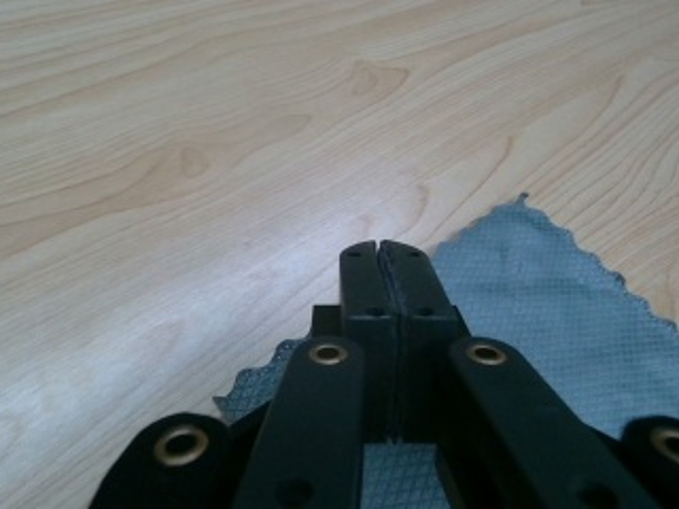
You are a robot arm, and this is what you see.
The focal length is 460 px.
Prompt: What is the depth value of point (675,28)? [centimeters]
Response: About 33.3 centimeters

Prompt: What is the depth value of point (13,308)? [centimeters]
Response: About 14.2 centimeters

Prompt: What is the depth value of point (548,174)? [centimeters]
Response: About 22.6 centimeters

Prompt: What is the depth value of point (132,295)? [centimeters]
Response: About 15.2 centimeters

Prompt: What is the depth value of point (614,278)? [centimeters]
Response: About 19.8 centimeters

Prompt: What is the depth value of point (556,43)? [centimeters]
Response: About 28.8 centimeters

